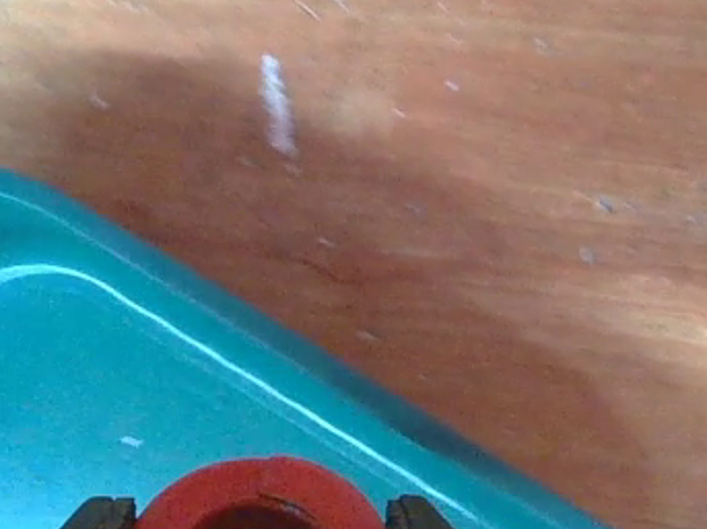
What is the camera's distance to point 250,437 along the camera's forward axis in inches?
8.33

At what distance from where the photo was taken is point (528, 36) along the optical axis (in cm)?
22.4

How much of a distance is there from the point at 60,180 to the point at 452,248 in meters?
0.109

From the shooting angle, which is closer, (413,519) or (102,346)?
(413,519)

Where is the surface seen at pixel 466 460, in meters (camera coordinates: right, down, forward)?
(0.021, 0.037, 0.154)

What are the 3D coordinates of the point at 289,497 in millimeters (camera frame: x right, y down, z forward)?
(-7, 26, 91)

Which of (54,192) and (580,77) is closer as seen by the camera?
(54,192)

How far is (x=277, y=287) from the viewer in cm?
21.7

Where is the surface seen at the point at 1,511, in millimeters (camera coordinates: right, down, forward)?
(-95, 67, 207)

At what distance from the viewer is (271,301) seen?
21.6cm

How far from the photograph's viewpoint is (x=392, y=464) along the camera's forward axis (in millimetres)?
213

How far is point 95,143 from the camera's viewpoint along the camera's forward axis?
0.215 m

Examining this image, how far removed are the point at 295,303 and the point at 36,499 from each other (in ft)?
0.289

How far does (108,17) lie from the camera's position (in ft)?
0.711

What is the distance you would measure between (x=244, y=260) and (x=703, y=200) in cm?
12.4

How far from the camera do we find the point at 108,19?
0.217 metres

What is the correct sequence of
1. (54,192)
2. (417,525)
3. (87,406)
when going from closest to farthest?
(417,525)
(54,192)
(87,406)

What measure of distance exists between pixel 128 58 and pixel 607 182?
5.30 inches

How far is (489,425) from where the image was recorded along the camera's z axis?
21.9cm

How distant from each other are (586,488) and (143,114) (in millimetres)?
156

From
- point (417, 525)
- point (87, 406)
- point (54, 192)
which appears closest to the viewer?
point (417, 525)

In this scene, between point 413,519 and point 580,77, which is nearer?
point 413,519
